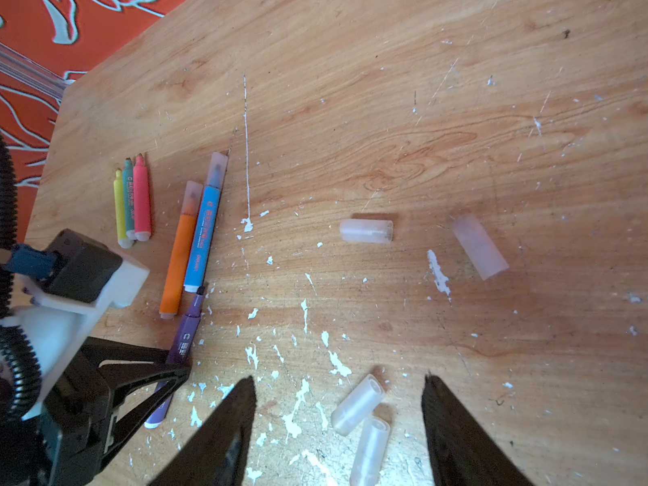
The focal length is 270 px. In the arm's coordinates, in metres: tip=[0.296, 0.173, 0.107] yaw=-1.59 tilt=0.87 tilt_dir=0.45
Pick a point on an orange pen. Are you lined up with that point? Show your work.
Orange pen: at (179, 260)
Where the gripper would land if it went straight down: (405, 357)
Offset right in the picture: about -0.221 m
Offset up in the picture: about 0.077 m
Picture right, in the arm's axes = (cos(yaw), sin(yaw)) = (cos(-1.59), sin(-1.59)) = (-0.019, -1.000)
Picture up, in the arm's axes = (-sin(yaw), cos(yaw)) = (1.000, -0.019)
Move = offset right * picture right + offset up * picture up = -0.221 * (-0.019, -1.000) + 0.077 * (1.000, -0.019) = (0.081, 0.220) m
Target = tip + move = (0.296, 0.173) + (0.081, 0.220) = (0.377, 0.393) m
Distance to move = sqrt(0.081^2 + 0.220^2) = 0.234 m
Lined up (within 0.02 m)? 0.234 >= 0.02, so no
